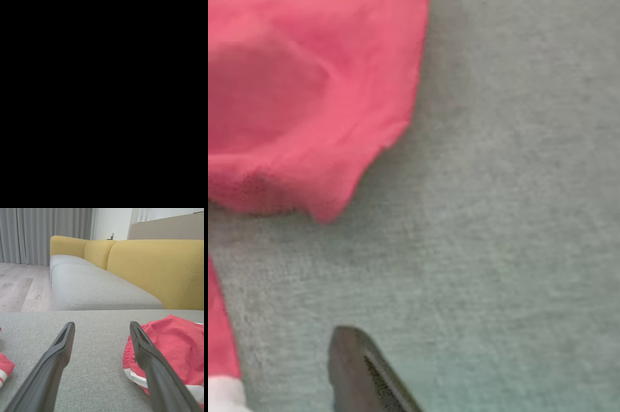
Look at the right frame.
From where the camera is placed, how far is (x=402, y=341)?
12.9cm

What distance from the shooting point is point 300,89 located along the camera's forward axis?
175 mm

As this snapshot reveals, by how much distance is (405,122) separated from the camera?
163 millimetres

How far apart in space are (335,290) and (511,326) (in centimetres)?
3.5

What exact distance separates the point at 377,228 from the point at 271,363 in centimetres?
4.3

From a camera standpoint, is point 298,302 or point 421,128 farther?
point 421,128

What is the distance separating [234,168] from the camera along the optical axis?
14.8 cm

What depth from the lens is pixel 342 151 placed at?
0.15 m

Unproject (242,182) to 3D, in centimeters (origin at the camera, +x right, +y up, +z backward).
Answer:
(-3.9, 0.7, -14.7)

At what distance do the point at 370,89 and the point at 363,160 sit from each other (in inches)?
1.34

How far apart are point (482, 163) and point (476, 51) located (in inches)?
2.12

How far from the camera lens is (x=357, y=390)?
0.304 ft

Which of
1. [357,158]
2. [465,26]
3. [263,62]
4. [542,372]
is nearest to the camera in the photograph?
[542,372]

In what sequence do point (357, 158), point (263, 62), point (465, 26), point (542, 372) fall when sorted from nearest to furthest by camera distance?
point (542, 372) < point (357, 158) < point (263, 62) < point (465, 26)

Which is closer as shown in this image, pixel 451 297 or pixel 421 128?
pixel 451 297

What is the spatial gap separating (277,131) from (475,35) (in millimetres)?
79

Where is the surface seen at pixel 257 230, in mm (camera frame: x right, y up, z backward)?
(-36, -5, -147)

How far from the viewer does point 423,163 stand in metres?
0.17

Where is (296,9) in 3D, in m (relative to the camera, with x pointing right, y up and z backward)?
(-0.035, 0.060, -0.197)

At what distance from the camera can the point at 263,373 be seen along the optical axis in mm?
119

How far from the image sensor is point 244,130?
0.17 m
